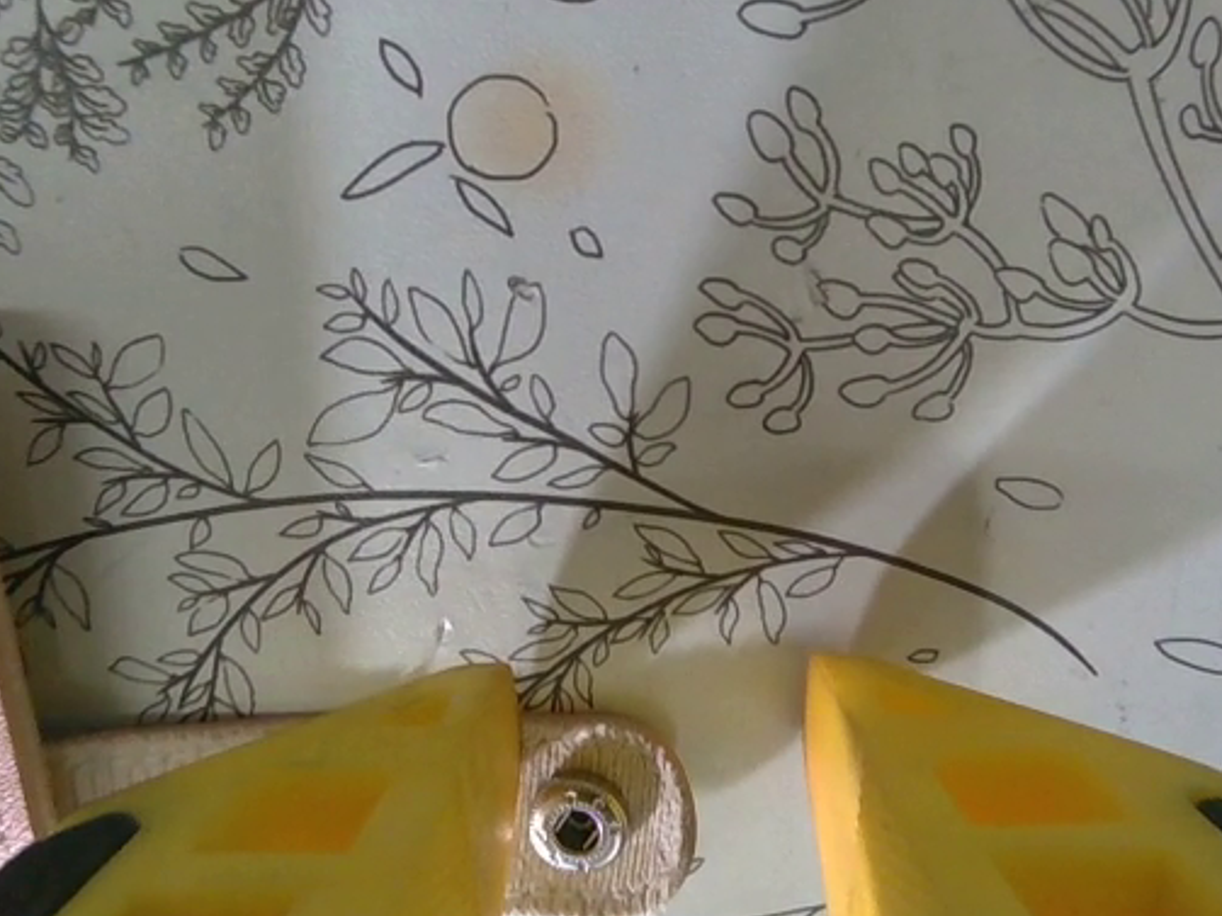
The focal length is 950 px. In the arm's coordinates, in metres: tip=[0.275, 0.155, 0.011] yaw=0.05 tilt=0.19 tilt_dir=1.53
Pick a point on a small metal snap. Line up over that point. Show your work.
Small metal snap: at (579, 820)
Going straight down, the gripper lands at: (664, 695)
Offset right in the picture: about -0.009 m
Offset up in the picture: about -0.014 m
Picture right, in the arm's axes = (cos(yaw), sin(yaw)) = (cos(0.05), sin(0.05)) = (0.999, 0.050)
Picture up, in the arm's axes = (-sin(yaw), cos(yaw)) = (-0.050, 0.999)
Move = offset right * picture right + offset up * picture up = -0.009 * (0.999, 0.050) + (-0.014) * (-0.050, 0.999) = (-0.008, -0.014) m
New position = tip + move = (0.275, 0.155) + (-0.008, -0.014) = (0.267, 0.141) m
Distance to move = sqrt((-0.008)^2 + (-0.014)^2) = 0.016 m
Already lined up (within 0.02 m)? 0.016 < 0.02, so yes
